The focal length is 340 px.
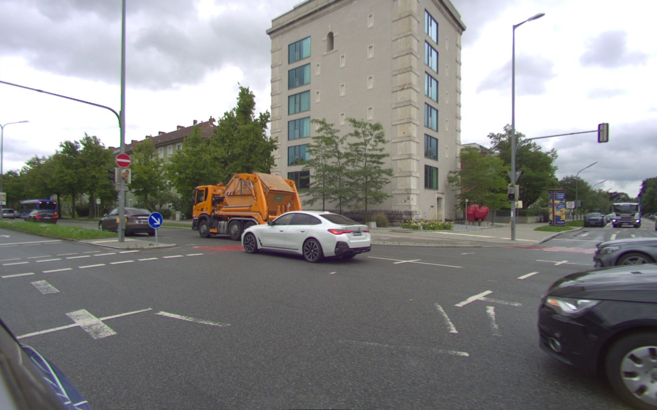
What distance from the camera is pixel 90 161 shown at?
47.7m

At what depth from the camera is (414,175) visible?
29.3 m

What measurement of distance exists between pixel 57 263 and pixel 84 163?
4653 centimetres

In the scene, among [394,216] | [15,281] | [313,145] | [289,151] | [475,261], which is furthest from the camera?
[289,151]

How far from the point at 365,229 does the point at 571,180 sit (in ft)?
174

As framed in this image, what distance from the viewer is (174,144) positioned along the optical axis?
2248 inches

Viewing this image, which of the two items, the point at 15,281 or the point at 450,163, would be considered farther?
the point at 450,163

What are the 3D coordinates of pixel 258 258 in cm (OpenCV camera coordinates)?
(-198, 163, 1044)

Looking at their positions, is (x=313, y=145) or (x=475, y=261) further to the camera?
(x=313, y=145)

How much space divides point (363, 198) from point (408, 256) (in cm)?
1682

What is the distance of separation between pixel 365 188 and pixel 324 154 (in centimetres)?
621

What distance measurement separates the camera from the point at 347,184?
94.0 ft

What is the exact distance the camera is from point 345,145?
1312 inches

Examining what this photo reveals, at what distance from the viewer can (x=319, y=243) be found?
30.7 feet

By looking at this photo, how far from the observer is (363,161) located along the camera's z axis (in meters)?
31.7

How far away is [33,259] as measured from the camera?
1003 cm

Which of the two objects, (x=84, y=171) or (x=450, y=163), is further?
(x=84, y=171)

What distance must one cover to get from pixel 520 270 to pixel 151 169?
117 feet

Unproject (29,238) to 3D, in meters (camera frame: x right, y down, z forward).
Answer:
(-15.92, 1.81, 18.48)

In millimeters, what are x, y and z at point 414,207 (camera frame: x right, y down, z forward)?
(7791, 347, 29228)

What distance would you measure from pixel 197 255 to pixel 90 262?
9.34 feet

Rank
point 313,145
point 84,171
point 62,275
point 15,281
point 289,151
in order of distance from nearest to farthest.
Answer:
point 15,281
point 62,275
point 313,145
point 289,151
point 84,171

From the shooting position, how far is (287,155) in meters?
38.4
